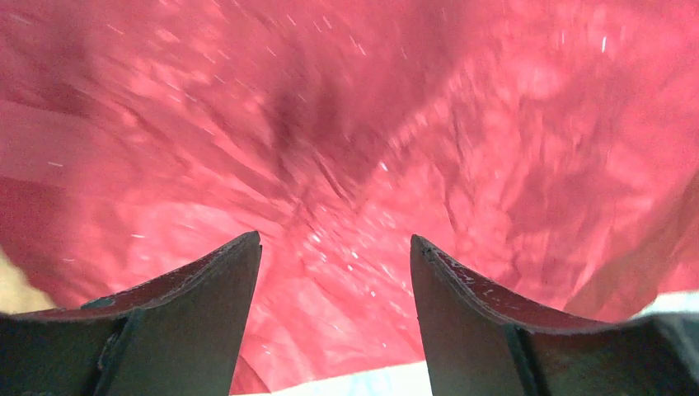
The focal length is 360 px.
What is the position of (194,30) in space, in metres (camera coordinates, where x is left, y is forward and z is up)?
(0.087, 0.201, 0.097)

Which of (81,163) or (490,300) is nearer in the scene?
(490,300)

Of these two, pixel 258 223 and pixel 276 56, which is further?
pixel 258 223

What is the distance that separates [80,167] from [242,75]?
0.11 metres

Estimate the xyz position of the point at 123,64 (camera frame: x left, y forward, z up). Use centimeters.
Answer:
(13.1, 20.5, 7.9)

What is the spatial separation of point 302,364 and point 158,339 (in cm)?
20.7

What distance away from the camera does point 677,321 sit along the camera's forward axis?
0.03 metres

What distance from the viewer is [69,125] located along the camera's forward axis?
20.9 cm

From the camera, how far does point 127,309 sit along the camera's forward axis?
0.07 meters

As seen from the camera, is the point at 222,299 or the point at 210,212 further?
the point at 210,212

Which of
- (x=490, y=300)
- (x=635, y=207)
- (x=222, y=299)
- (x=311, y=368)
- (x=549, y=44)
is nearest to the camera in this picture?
(x=490, y=300)

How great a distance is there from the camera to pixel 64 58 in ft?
0.67

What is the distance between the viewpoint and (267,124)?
21.5 cm

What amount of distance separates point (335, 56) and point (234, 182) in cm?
9.8

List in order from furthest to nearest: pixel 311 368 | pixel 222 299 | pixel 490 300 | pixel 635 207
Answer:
pixel 311 368 > pixel 635 207 > pixel 222 299 > pixel 490 300

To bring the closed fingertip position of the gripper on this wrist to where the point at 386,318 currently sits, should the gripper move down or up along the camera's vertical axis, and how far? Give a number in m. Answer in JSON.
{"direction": "down", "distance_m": 0.064}

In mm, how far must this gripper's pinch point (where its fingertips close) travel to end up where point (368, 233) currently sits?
82

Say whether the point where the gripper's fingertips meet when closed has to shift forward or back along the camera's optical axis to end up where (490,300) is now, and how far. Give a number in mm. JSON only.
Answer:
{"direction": "back", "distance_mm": 69}

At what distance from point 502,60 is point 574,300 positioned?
162 millimetres

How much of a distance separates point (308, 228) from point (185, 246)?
0.269ft

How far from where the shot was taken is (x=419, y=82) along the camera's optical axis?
0.20m

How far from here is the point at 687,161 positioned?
207mm

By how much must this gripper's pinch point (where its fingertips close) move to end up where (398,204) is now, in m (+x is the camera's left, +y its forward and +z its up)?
(-0.037, 0.074, 0.015)

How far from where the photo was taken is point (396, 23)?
19.6 cm

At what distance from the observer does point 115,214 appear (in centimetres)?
21.7

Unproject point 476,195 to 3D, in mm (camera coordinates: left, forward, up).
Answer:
(-79, 219, 3)

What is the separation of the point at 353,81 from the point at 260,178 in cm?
8.2
